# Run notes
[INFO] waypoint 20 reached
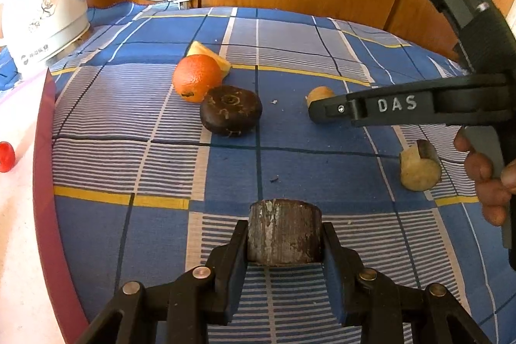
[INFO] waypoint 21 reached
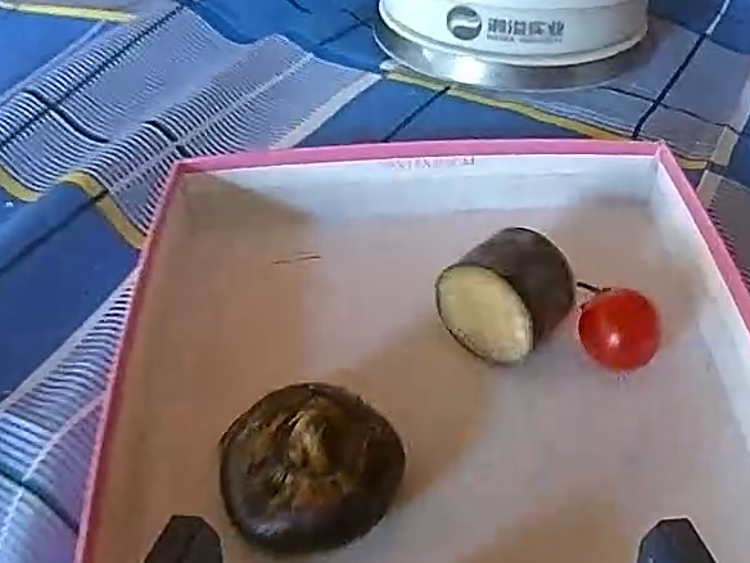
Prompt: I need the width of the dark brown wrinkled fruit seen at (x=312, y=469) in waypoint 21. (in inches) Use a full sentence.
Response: To grasp the dark brown wrinkled fruit seen at (x=312, y=469) in waypoint 21, the gripper must open about 1.9 inches.

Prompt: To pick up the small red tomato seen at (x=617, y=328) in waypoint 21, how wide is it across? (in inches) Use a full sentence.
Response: Width-wise, the small red tomato seen at (x=617, y=328) in waypoint 21 comes in at 1.0 inches.

